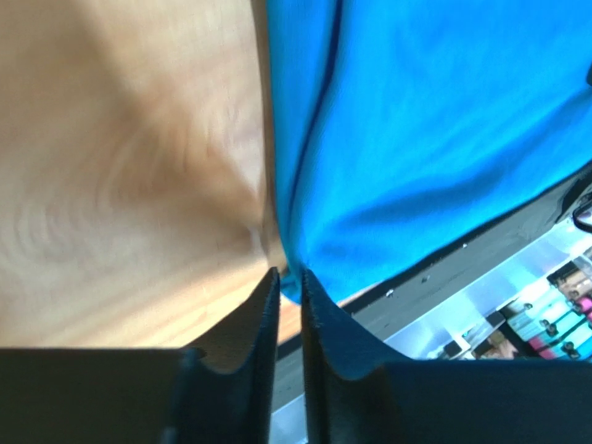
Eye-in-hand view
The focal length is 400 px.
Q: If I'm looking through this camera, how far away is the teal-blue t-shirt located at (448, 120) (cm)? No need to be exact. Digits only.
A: 14
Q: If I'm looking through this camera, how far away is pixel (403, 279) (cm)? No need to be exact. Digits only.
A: 29
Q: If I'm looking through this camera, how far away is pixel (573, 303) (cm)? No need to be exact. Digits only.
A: 357
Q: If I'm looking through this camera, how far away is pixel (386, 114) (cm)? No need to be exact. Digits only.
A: 12
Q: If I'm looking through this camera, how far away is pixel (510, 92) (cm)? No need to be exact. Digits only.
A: 15
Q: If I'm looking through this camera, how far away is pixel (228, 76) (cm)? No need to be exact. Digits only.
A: 9
